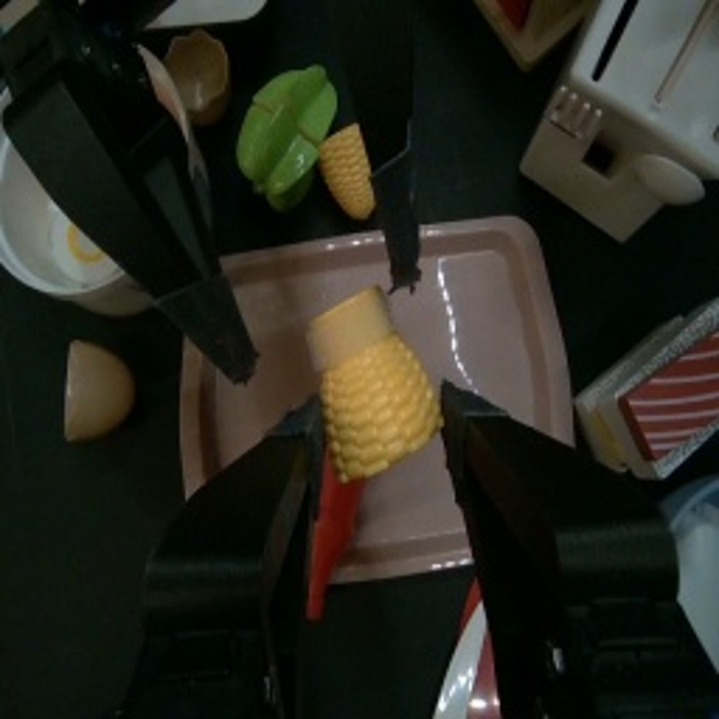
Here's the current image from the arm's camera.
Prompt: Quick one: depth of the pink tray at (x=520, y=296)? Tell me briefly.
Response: 28cm from the camera.

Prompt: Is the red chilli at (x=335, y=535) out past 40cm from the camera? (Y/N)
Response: N

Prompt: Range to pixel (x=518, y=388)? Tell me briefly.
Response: It's 27cm away.

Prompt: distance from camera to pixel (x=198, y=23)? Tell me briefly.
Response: That's 28cm.

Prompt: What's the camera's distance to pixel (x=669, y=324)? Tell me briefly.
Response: Roughly 26cm from the viewpoint.

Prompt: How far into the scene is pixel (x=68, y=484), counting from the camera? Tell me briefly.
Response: It's about 27cm away.

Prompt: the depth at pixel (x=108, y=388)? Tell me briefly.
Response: I'd say 25cm.

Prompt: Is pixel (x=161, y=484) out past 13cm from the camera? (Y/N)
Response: Y

